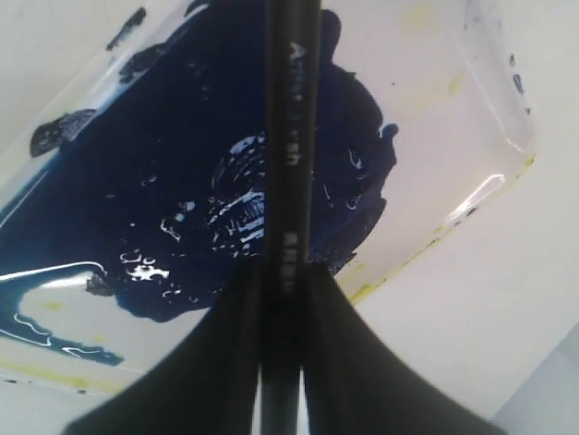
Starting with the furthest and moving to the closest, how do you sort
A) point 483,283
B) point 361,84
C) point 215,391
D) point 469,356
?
point 469,356 > point 483,283 > point 361,84 > point 215,391

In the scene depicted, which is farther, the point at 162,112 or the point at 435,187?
the point at 435,187

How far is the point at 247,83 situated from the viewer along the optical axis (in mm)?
166

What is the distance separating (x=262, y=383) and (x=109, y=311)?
12.6 cm

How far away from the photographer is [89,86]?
0.148 meters

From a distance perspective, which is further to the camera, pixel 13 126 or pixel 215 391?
pixel 13 126

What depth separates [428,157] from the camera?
0.224 metres

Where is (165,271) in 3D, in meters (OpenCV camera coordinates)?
(-0.056, 0.024, 0.209)

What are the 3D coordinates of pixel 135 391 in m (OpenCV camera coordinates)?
(-0.022, 0.025, 0.068)

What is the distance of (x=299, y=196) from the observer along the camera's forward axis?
0.321 feet

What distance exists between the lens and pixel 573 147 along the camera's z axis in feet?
0.862

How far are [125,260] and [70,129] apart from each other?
65 mm

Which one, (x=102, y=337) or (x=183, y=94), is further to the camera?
(x=102, y=337)

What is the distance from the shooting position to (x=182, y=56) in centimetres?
15.2

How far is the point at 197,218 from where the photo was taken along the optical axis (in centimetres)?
19.6

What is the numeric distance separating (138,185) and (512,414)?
556 mm

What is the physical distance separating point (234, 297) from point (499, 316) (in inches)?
12.71

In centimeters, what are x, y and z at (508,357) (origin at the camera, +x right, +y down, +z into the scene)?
(19.8, 12.7, 42.2)

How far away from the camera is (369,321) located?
0.300 meters

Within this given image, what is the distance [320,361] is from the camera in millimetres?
87

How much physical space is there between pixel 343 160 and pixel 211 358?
14.3 centimetres

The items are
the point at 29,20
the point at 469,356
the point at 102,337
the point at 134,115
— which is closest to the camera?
the point at 29,20

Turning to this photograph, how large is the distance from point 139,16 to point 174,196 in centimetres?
7.0
